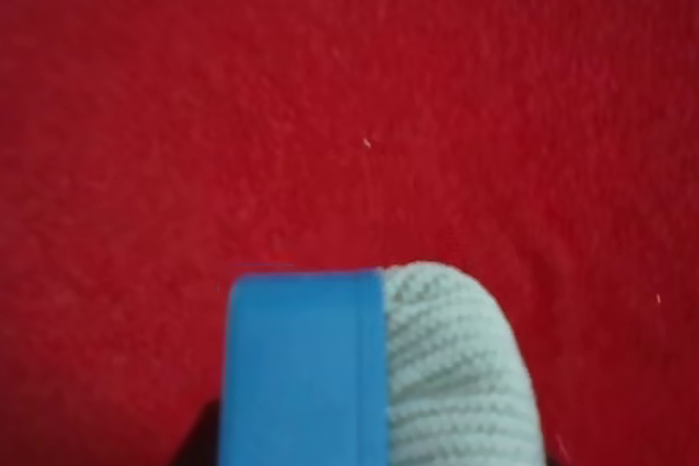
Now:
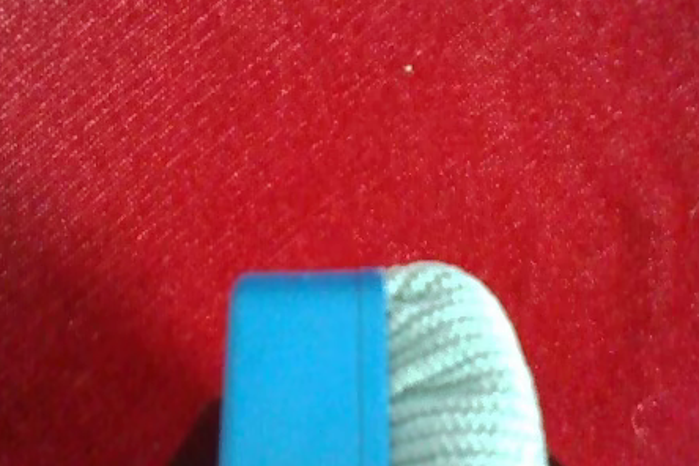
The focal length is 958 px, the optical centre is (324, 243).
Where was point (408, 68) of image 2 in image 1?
[368, 140]
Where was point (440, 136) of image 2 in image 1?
[391, 193]
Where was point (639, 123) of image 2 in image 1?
[539, 193]
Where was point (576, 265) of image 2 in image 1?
[500, 299]
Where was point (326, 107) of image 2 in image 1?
[310, 167]
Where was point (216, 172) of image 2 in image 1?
[231, 208]
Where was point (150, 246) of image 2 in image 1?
[181, 258]
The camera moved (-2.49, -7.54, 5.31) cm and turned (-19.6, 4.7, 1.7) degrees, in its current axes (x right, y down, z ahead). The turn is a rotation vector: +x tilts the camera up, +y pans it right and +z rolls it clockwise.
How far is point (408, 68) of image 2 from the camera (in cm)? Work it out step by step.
Match in image 1: (368, 140)
Lens distortion: small
Without the rotation = (368, 140) rotated by (19.6, -4.7, -1.7) degrees = (280, -219)
Parallax in y = -219 - 68 = -287 px
Pixels from centre = -219 - 243 = -462 px
Depth = (focal length × move down - pixels from centre × move ahead) / parallax = (958 × (-7.54) - (-462) × 5.31) / (-287) = (-7223.32 - (-2453.22)) / (-287) = -4770.1 / (-287) = 16.6 cm
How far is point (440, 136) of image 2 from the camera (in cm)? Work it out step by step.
Match in image 1: (391, 193)
Lens distortion: small
Without the rotation = (391, 193) rotated by (19.6, -4.7, -1.7) degrees = (307, -156)
Parallax in y = -156 - 136 = -292 px
Pixels from centre = -156 - 243 = -399 px
Depth = (focal length × move down - pixels from centre × move ahead) / parallax = (958 × (-7.54) - (-399) × 5.31) / (-292) = (-7223.32 - (-2118.69)) / (-292) = -5104.63 / (-292) = 17.5 cm
